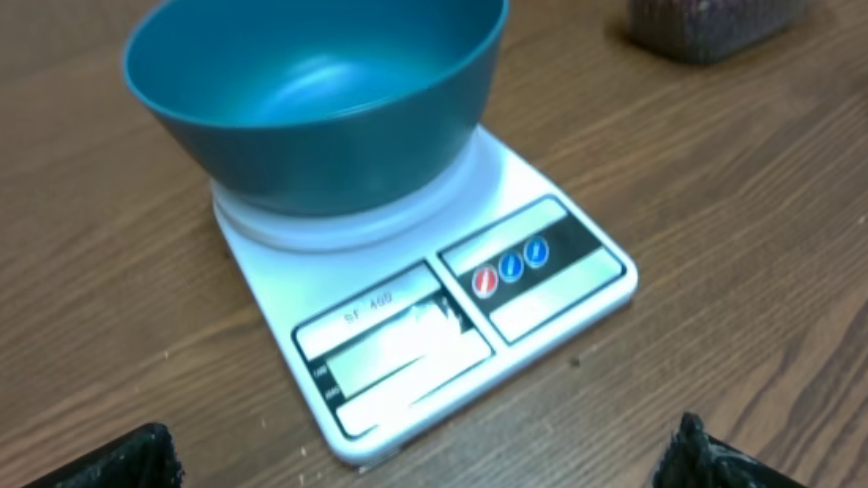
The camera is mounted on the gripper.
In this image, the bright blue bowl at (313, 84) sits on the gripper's left.
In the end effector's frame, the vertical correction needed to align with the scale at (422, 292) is 4 cm down.
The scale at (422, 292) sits 13 cm from the gripper's fingertips.
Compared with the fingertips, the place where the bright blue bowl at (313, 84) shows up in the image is higher.
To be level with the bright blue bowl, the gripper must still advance 25 cm.
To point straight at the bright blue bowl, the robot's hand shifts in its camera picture up.
